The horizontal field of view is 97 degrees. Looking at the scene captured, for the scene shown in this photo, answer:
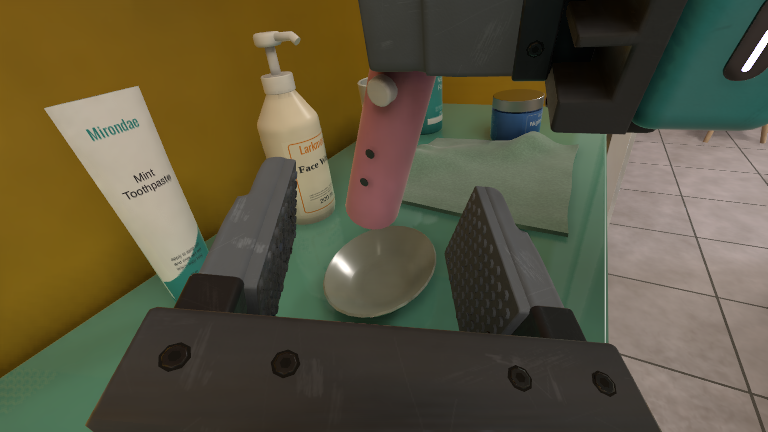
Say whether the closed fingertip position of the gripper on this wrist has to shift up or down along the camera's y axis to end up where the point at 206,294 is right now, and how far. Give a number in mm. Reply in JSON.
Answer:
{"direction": "down", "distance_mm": 18}

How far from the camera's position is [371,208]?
0.197 m

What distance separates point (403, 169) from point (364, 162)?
2.0 centimetres

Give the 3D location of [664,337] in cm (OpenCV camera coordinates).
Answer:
(93.9, 40.7, 114.2)

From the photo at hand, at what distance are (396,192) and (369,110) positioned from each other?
0.052m

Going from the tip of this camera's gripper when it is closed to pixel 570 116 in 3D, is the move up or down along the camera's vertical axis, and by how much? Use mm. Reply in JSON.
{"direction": "up", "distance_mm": 26}

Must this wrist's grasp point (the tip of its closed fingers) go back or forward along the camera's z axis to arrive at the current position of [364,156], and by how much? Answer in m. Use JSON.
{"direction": "forward", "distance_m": 0.041}

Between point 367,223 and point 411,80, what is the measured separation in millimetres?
95

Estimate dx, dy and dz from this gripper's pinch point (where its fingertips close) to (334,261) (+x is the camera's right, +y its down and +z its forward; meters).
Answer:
(-0.036, 0.036, 0.127)

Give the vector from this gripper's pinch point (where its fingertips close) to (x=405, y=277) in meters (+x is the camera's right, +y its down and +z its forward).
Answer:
(0.018, 0.048, 0.128)

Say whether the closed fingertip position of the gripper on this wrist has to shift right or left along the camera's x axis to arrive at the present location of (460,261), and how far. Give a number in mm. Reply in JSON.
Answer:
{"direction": "right", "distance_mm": 30}

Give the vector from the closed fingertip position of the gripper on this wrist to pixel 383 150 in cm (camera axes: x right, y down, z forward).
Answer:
(0.1, -3.0, 3.2)

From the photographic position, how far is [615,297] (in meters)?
1.304

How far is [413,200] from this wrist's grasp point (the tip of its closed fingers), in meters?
0.224

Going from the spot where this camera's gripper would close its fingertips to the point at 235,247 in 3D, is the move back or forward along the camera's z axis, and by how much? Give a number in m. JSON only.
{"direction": "back", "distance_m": 0.049}

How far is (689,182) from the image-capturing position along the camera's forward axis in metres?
1.942

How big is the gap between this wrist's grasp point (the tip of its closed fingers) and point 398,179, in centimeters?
5.4

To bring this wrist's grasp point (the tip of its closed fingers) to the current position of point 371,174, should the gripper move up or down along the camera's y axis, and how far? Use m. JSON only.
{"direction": "up", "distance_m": 0.020}

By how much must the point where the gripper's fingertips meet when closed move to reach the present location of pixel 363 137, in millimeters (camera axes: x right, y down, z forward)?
(-8, -36, 34)

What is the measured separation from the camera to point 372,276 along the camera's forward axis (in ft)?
0.867
